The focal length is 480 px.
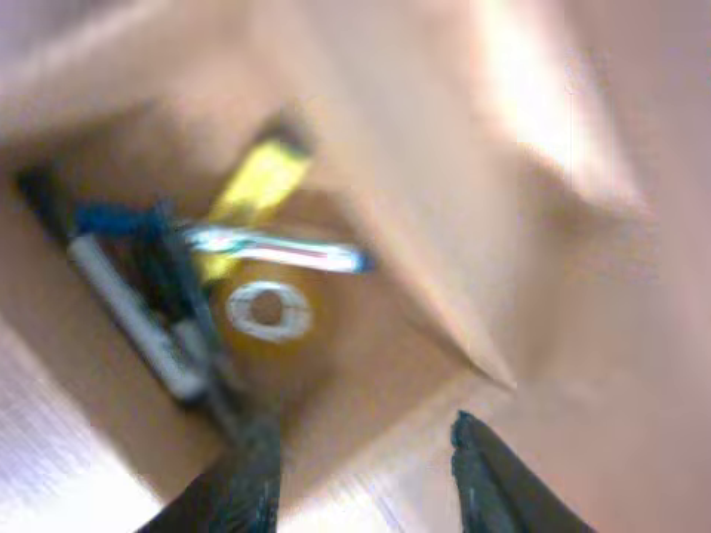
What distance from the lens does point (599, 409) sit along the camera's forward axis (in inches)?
14.47

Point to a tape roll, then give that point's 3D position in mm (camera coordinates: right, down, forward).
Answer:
(265, 310), at (-55, 27, 300)

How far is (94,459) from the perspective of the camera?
0.29 meters

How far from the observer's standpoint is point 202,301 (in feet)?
0.93

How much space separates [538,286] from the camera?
1.125 feet

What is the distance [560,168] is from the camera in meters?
0.34

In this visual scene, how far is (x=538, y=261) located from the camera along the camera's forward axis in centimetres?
34.1

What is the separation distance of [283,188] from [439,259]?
0.370ft

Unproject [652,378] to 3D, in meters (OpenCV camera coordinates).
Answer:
(0.239, 0.090, 0.377)

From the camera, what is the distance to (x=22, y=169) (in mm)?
254

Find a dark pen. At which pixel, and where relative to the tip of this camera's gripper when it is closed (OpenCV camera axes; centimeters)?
(138, 302), offset (-11.9, -1.5, 16.7)

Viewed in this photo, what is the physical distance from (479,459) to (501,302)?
0.28 meters

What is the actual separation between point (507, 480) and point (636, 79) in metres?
0.37

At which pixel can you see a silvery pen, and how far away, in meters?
[271, 247], 0.296 meters

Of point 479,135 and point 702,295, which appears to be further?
point 702,295

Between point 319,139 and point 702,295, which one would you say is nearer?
point 319,139

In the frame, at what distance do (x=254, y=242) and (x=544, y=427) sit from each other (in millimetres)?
253

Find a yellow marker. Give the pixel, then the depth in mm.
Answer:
(254, 188), 287 mm

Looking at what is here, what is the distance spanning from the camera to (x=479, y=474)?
0.07 meters

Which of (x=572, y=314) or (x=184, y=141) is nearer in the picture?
(x=184, y=141)

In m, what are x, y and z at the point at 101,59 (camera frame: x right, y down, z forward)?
(-0.097, -0.079, 0.186)
